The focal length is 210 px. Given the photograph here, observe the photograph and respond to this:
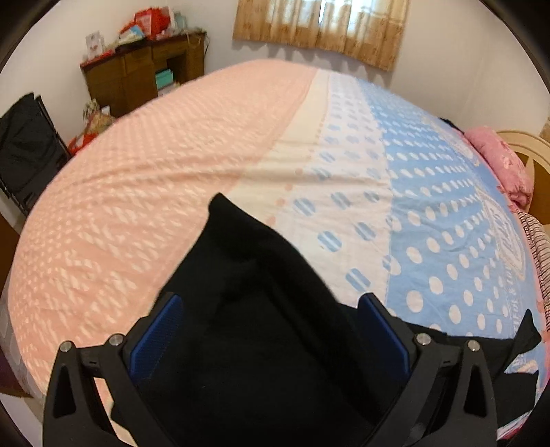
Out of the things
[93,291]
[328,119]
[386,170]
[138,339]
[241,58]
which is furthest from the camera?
[241,58]

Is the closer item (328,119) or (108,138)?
(108,138)

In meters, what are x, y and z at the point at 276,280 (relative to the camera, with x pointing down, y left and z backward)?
(0.039, -0.007, -0.181)

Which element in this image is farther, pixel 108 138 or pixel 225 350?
pixel 108 138

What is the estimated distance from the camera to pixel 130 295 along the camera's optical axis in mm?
162

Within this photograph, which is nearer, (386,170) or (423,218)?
(423,218)

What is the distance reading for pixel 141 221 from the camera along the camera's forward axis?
0.689 feet

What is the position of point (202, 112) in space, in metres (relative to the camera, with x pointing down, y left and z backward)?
(-0.260, 0.140, -0.377)

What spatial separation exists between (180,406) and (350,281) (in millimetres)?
204

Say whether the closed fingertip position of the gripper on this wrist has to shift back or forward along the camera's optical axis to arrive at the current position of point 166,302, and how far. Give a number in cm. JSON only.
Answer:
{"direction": "back", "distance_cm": 3.6}

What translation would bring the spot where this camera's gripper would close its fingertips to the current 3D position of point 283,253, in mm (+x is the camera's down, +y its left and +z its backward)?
(-19, -13, -46)

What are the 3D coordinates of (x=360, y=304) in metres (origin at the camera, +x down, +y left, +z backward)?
(0.039, -0.051, -0.104)

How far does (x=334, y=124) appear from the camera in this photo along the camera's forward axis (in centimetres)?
42.1

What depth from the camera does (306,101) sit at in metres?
0.491

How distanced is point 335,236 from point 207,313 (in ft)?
0.544

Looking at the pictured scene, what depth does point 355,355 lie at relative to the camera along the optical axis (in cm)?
13.9

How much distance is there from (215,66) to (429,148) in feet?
7.116

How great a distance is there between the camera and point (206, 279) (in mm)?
177

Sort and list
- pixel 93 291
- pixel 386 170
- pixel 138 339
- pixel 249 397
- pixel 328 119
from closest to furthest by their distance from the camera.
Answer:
pixel 138 339
pixel 249 397
pixel 93 291
pixel 386 170
pixel 328 119

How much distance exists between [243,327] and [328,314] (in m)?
0.071

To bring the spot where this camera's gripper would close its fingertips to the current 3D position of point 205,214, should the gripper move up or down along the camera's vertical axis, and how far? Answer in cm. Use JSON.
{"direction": "up", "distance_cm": 5.9}

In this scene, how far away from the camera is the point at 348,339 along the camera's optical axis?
144mm

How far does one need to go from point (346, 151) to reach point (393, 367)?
0.375m

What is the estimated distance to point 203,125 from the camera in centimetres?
34.3

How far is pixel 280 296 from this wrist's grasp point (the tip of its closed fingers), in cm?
5.2

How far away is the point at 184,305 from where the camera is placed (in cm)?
16.1

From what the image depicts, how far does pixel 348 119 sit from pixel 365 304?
1.678ft
